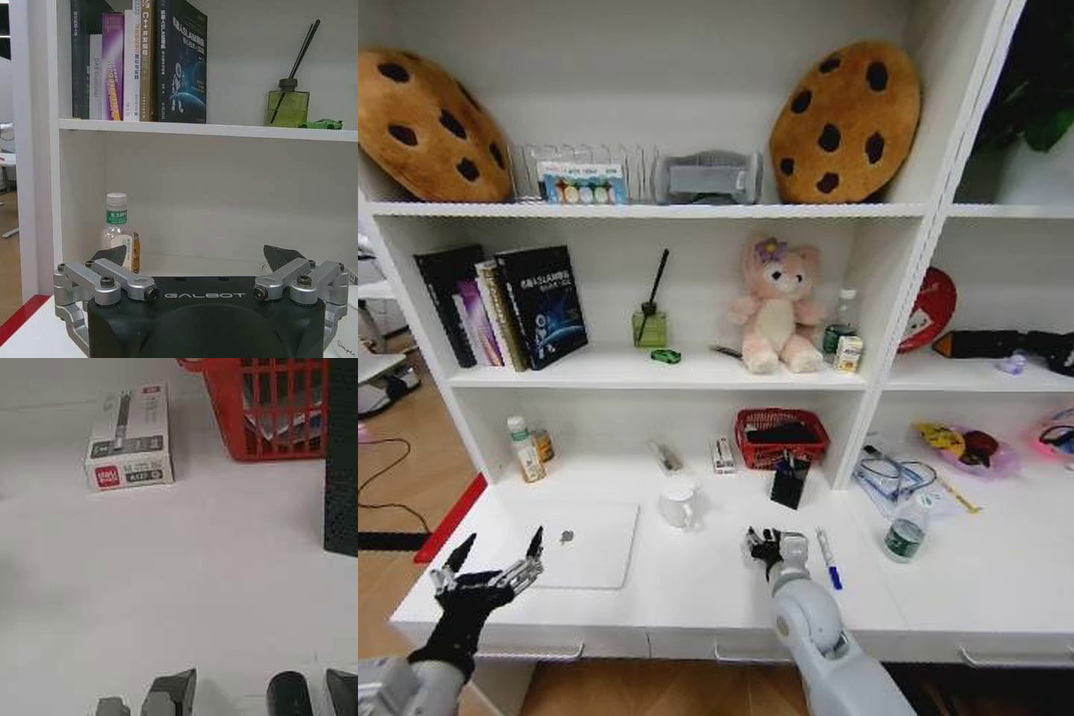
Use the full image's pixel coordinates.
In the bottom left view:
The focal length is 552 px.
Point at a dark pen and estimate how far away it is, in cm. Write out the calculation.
Location: (285, 704)
Edge pixels: (267, 709), (310, 702)
Apparent span = √((310 − 267)² + (709 − 702)²) = 44 px
True span ≈ 1.6 cm
Distance = focal length × true span / apparent span = 552 × 1.6 / 44 = 20.1 cm
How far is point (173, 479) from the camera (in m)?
0.38
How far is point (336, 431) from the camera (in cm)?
26.0
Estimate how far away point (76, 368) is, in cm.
50.3
